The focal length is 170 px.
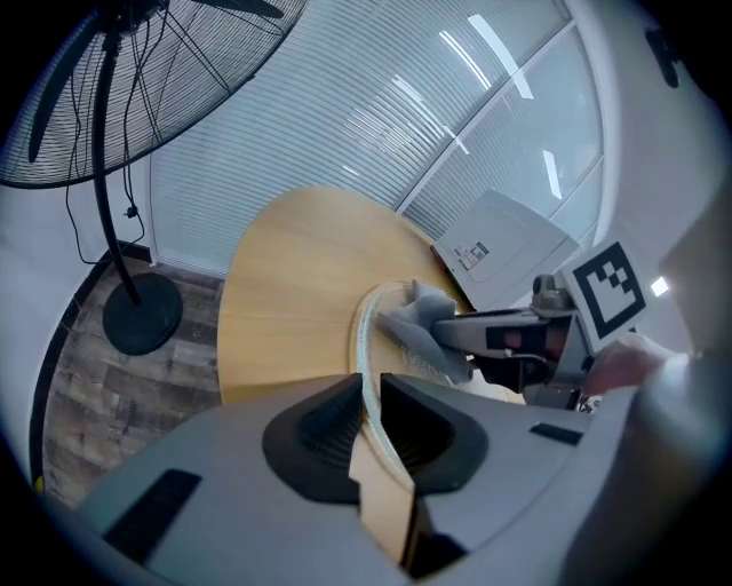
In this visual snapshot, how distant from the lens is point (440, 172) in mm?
640

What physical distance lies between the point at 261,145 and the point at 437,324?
0.755 metres

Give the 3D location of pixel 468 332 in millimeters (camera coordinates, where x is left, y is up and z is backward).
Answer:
(-91, -36, -140)

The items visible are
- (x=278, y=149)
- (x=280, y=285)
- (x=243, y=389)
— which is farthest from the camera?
(x=278, y=149)

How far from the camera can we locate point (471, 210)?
41.1cm

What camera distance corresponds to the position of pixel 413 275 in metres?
0.292

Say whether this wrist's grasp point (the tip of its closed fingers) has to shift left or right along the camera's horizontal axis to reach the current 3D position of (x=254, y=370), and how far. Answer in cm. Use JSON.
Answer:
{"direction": "left", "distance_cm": 6.8}

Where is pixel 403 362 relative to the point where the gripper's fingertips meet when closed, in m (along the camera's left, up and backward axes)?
(-0.023, -0.008, -0.034)

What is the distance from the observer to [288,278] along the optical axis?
0.434 ft

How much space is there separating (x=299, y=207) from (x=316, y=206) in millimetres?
41

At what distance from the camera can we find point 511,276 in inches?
10.99

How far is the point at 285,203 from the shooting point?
206 millimetres

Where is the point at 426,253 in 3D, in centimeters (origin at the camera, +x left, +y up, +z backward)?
(-16.5, 10.9, -46.6)

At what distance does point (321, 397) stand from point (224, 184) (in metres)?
0.817

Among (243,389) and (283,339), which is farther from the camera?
(283,339)

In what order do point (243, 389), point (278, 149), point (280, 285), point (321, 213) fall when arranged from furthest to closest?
point (278, 149) > point (321, 213) > point (280, 285) > point (243, 389)

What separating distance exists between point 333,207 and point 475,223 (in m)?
0.357

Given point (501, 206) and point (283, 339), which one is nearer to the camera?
point (283, 339)

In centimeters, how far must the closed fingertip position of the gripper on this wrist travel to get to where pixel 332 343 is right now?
3.8

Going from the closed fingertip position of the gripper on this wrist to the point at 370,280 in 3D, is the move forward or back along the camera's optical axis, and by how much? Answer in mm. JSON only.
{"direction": "forward", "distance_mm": 89}

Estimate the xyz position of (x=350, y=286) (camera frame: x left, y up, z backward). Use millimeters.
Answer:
(17, 6, -171)

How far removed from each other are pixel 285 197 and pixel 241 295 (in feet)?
0.607

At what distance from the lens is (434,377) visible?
0.151 m

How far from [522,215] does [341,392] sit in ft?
1.502

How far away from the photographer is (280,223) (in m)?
0.172

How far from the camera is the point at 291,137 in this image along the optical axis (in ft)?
1.483

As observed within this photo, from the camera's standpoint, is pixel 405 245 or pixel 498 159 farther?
pixel 498 159
